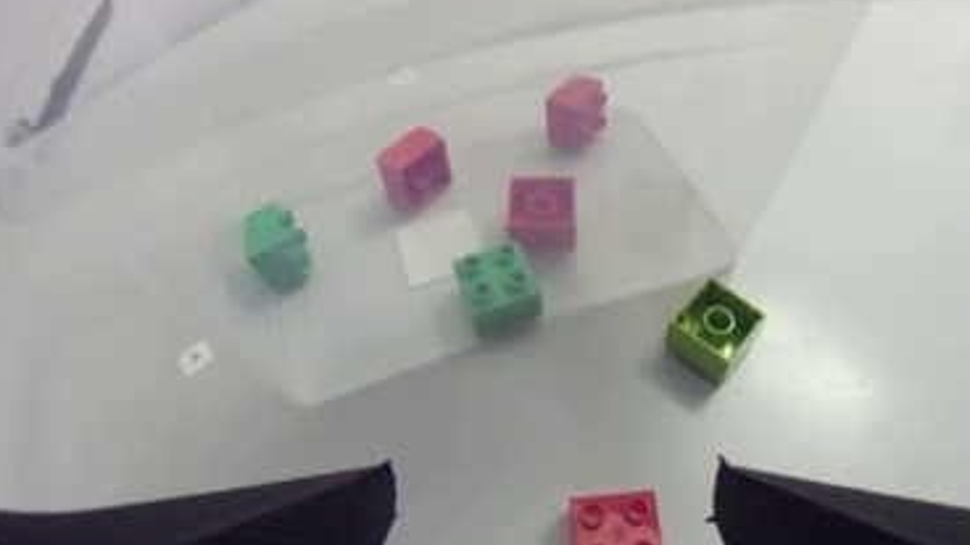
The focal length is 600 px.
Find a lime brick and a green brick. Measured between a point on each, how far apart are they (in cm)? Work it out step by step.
Lime brick: pixel (715, 327), depth ~ 25.5 cm
Green brick: pixel (499, 283), depth ~ 23.1 cm
Gap in the image plane ~ 9.3 cm
Depth gap = 25.5 - 23.1 = 2.4 cm
Straight-line distance = sqrt(gap in the image plane**2 + depth gap**2) = sqrt(9.3**2 + 2.4**2) = 9.6 cm
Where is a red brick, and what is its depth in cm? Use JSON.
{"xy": [620, 541], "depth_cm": 20.1}
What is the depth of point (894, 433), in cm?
23.7
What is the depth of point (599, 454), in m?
0.238
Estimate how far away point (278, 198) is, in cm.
14.5
